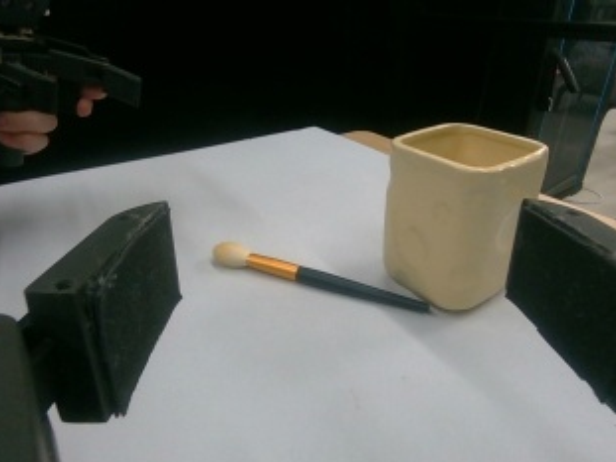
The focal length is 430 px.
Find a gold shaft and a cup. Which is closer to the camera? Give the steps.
Gold shaft: pixel (274, 266), depth ≈ 34.5 cm
Cup: pixel (468, 169), depth ≈ 24.9 cm
Compare the depths: 24.9 < 34.5
Answer: cup
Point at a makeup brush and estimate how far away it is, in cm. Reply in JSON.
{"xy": [232, 254], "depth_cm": 35.5}
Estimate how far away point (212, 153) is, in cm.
61.6
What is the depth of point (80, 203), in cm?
47.6
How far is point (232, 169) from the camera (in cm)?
56.4
